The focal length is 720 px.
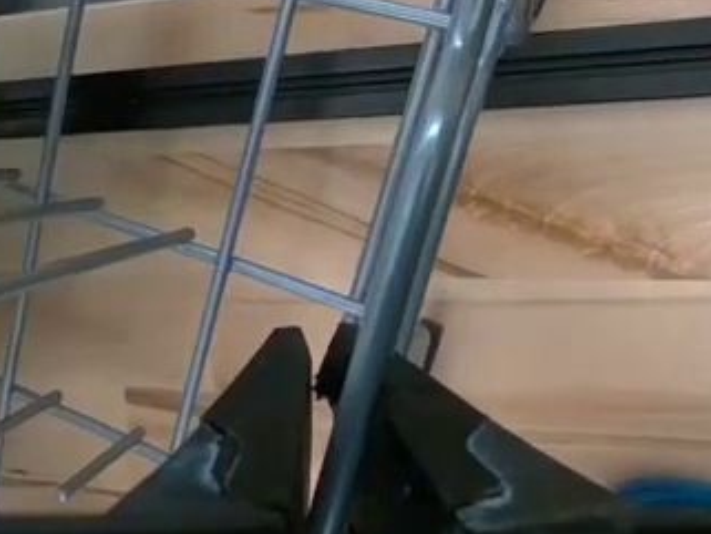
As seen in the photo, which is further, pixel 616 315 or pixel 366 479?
pixel 616 315

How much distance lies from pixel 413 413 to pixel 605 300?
16.1 centimetres

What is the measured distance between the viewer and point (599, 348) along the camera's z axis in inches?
8.94

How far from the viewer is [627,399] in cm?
22.8

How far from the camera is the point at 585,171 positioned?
0.716ft

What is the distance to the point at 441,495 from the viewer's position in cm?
6.3

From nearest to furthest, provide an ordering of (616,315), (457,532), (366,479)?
(457,532) < (366,479) < (616,315)

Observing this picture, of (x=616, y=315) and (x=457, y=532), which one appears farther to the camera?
(x=616, y=315)

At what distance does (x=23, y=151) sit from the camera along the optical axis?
24.6 cm

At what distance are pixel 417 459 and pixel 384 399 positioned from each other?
0.014 m

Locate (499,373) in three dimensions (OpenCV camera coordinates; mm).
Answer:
(44, 33, 234)

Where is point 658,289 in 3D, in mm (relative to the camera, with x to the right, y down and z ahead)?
(86, 6, 221)

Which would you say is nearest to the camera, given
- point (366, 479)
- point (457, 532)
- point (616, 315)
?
point (457, 532)

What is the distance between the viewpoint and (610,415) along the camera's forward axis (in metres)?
0.230

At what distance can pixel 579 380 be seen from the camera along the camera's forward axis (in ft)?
0.754

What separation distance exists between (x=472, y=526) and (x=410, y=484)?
1.3 centimetres

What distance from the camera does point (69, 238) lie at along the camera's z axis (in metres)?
0.252

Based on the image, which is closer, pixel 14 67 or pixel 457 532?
pixel 457 532

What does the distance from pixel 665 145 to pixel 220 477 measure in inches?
7.32

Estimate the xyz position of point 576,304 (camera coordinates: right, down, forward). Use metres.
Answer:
(0.065, 0.011, 0.226)

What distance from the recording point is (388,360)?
0.084 metres

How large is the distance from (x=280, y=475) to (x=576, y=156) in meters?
0.176
